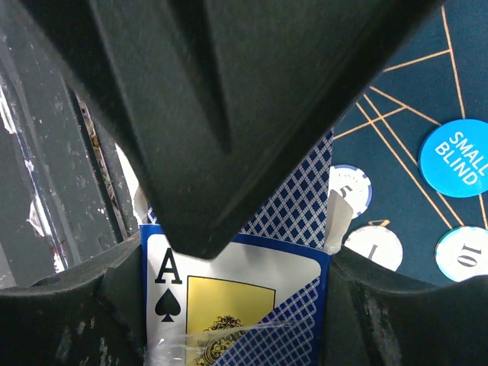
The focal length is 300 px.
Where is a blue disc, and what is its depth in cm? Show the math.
Position in the image: (453, 160)
Edges: (453, 121), (453, 197)
Span in the image = 197 − 121 = 76 px
Physical span ≈ 4.9 cm
Depth = focal length × physical span / span in the image = 300 × 4.9 / 76 = 19.3 cm
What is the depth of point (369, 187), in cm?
20.7
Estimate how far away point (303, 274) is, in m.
0.095
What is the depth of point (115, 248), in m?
0.103
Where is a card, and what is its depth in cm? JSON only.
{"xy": [195, 295], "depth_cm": 10.4}
